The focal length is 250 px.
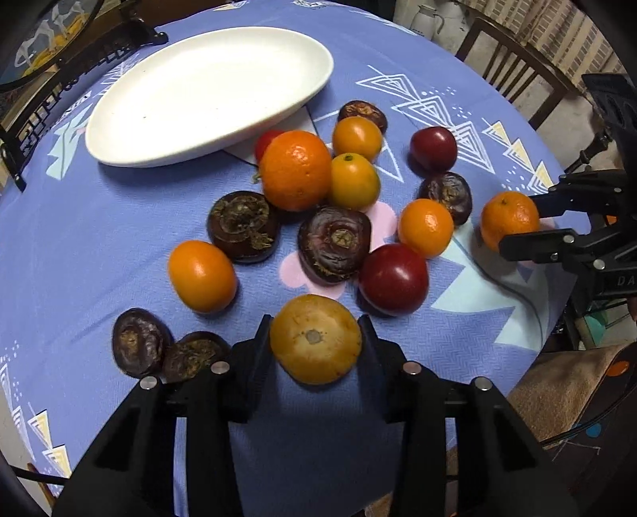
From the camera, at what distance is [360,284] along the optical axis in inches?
4.82

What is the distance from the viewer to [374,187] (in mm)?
134

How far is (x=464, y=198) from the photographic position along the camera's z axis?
14.6 centimetres

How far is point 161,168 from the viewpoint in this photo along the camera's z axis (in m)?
0.158

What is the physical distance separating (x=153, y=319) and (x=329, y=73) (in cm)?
21.9

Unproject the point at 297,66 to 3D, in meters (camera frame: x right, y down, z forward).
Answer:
(-0.018, -0.205, 0.197)

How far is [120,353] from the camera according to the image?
0.317 ft

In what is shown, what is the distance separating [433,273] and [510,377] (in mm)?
86

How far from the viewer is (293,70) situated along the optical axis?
195mm

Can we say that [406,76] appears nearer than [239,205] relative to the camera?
No

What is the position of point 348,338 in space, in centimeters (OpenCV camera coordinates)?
(1.4, 3.3, 10.0)

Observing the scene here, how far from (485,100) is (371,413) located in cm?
40.9

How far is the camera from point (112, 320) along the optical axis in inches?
4.70

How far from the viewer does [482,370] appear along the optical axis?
0.101 m

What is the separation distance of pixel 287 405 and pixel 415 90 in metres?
0.324

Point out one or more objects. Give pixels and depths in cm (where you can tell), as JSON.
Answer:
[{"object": "yellow-brown round fruit", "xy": [315, 338], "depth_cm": 9.7}, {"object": "dark metal stand", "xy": [24, 119]}, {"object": "white oval plate", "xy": [207, 92], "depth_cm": 18.3}]

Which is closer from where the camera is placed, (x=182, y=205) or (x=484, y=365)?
(x=484, y=365)
